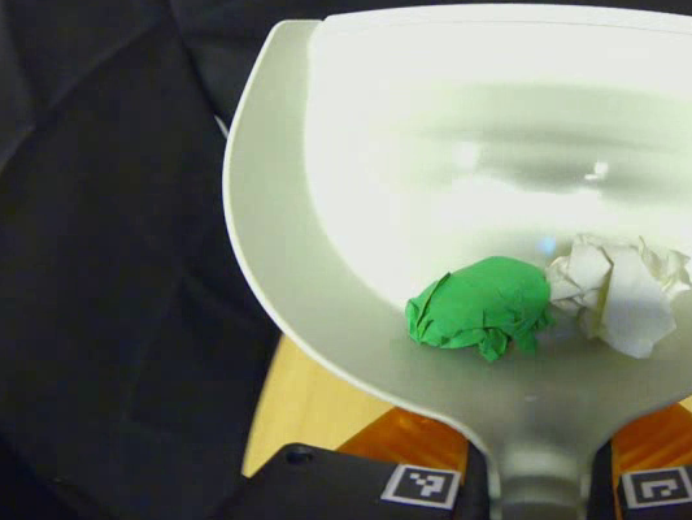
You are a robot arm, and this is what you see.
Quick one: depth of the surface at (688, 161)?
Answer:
I'd say 0.101 m.
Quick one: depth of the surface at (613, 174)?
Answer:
I'd say 0.115 m.
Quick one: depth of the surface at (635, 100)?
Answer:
I'd say 0.104 m.
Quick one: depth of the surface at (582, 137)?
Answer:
I'd say 0.117 m.
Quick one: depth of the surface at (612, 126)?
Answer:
I'd say 0.111 m.
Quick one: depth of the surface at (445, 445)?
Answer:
I'd say 0.092 m.
